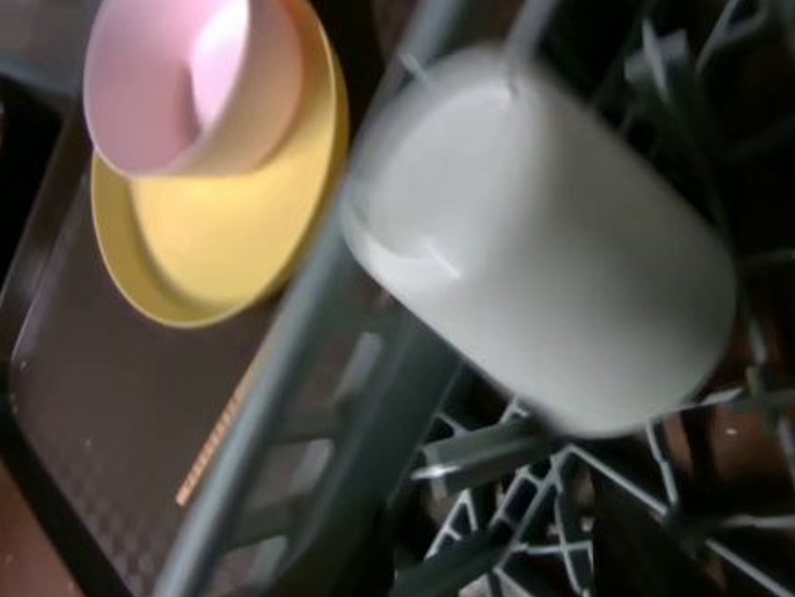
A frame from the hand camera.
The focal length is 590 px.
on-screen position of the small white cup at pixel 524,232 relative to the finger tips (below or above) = above
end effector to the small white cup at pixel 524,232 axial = 4 cm
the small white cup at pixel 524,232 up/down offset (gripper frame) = 4 cm up
